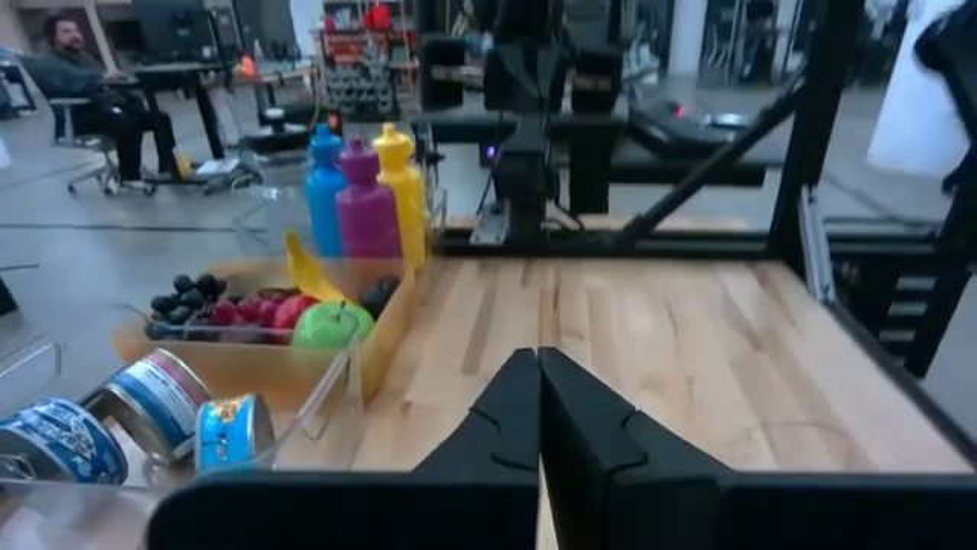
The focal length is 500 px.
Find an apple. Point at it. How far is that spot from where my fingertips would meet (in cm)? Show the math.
Where the fingertips would meet: at (538, 365), depth ≈ 11.0 cm
Apple: at (333, 321), depth ≈ 44.6 cm
Ahead = object depth − fingertip depth = 44.6 − 11.0 = 33.6 cm
Right of the fingertips ≈ -15.4 cm
Down from the fingertips ≈ 1.9 cm
Total distance = √(ahead² + right² + down²) = √(33.6² + (-15.4)² + 1.9²) = 37.0 cm
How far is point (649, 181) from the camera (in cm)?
98.2
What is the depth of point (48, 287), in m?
2.629
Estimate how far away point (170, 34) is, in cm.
387.3
